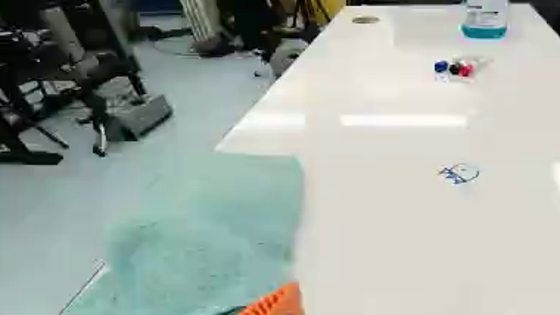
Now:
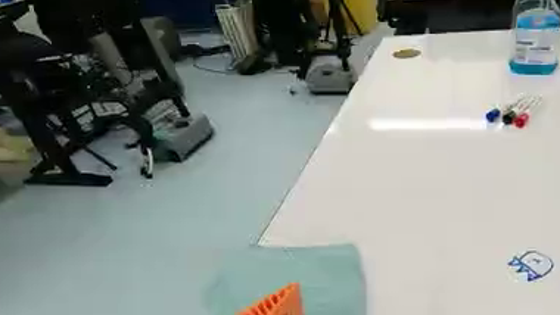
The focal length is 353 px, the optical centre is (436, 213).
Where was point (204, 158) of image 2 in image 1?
[161, 137]
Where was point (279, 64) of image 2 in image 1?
[243, 47]
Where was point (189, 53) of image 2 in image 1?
[148, 35]
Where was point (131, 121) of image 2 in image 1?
[83, 96]
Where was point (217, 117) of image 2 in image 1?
[176, 97]
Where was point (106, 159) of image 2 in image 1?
[57, 137]
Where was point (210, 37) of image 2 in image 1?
[170, 20]
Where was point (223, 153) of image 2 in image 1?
[181, 133]
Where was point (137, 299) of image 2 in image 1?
[88, 273]
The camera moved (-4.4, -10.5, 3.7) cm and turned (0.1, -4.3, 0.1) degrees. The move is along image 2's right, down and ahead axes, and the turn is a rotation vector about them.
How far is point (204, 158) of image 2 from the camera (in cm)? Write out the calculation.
In image 1: (161, 137)
Lens distortion: small
Corrected for the turn = (161, 137) rotated by (-0.1, 4.3, -0.1) degrees = (201, 142)
Disparity in y = 142 − 158 = -16 px
Pixels from centre = 142 − 213 = -71 px
Depth = (focal length × move down − pixels from centre × move ahead) / disparity = (353 × (-10.5) − (-71) × 3.7) / (-16) = (-3706.5 − (-262.7)) / (-16) = -3443.8 / (-16) = 215.2 cm
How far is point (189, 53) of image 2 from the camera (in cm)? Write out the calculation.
In image 1: (148, 35)
Lens distortion: small
Corrected for the turn = (148, 35) rotated by (-0.1, 4.3, -0.1) degrees = (190, 46)
Disparity in y = 46 − 53 = -7 px, too small to triangulate
Estimated depth ≈ 377.1 cm
